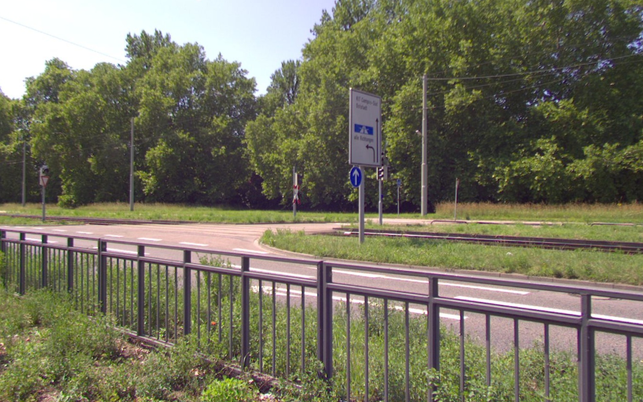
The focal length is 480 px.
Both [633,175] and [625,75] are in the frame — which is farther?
[625,75]

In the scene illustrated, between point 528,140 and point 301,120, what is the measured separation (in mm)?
27842

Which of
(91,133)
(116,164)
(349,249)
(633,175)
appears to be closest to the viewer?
(349,249)

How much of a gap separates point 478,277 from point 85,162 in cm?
6659

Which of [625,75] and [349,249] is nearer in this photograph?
[349,249]

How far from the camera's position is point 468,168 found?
41939 mm

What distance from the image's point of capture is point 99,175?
217ft

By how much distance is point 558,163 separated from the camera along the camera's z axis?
1517 inches

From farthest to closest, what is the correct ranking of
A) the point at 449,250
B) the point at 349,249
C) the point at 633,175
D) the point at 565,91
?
1. the point at 565,91
2. the point at 633,175
3. the point at 349,249
4. the point at 449,250

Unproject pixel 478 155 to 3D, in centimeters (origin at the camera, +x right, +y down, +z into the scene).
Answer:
(1326, -377, 4171)

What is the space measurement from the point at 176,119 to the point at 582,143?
47.8 m

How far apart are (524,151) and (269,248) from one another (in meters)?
32.3

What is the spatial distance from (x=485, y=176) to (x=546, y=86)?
392 inches

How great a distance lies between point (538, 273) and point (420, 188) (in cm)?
3342

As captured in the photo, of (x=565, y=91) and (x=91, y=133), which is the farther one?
(x=91, y=133)

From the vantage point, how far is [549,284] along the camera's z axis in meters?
9.74

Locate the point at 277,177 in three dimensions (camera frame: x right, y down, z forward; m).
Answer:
(-4.75, -2.48, 50.82)

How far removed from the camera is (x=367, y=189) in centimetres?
4581

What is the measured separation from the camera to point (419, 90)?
4461 centimetres

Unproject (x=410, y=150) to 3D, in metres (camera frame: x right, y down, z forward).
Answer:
(7.65, -4.24, 42.33)

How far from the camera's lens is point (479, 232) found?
67.0ft

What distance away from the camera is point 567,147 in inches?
1875

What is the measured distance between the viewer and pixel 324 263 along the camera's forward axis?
1268 cm
